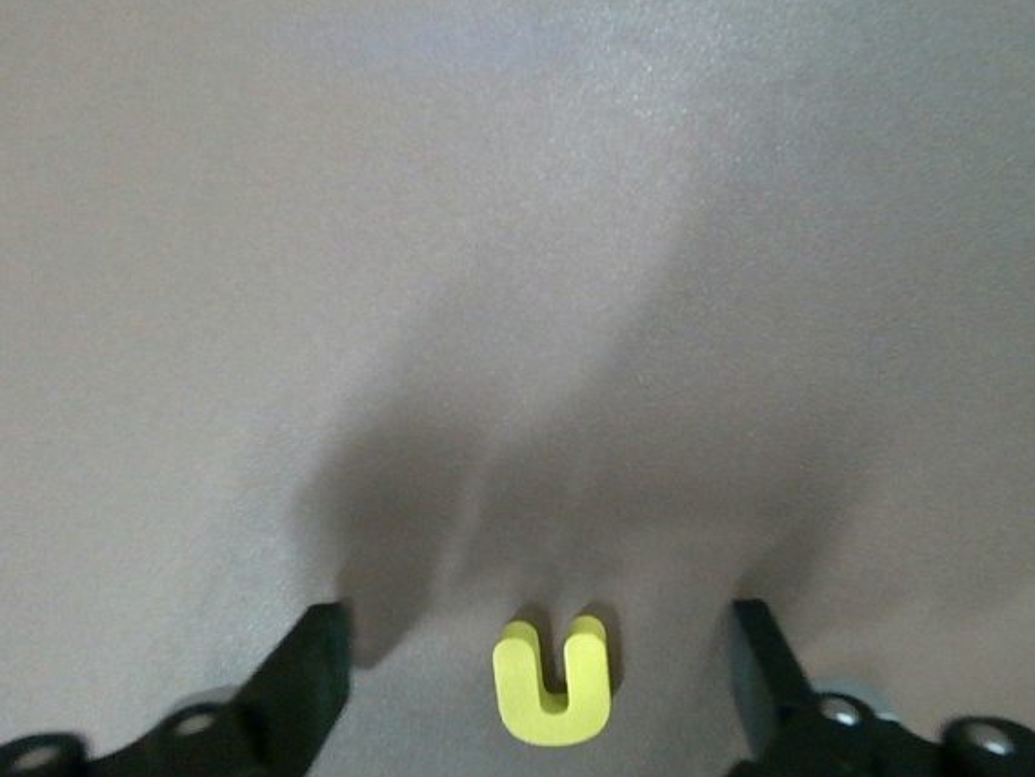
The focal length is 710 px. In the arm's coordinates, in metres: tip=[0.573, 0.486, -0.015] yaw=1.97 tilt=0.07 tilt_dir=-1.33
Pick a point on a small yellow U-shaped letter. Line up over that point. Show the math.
Small yellow U-shaped letter: pixel (539, 716)
Spot straight below the gripper: (539, 615)
Gap right in the picture: about 0.003 m
Gap up in the picture: about -0.012 m
Picture right, in the arm's axes = (cos(yaw), sin(yaw)) = (cos(1.97), sin(1.97)) = (-0.389, 0.921)
Picture up, in the arm's axes = (-sin(yaw), cos(yaw)) = (-0.921, -0.389)
Move = gap right * picture right + gap up * picture up = 0.003 * (-0.389, 0.921) + (-0.012) * (-0.921, -0.389) = (0.010, 0.007) m
Goal = tip + move = (0.573, 0.486) + (0.010, 0.007) = (0.583, 0.493) m
Distance to move = sqrt(0.010^2 + 0.007^2) = 0.012 m
Lined up to begin with (within 0.02 m)? 0.012 < 0.02, so yes
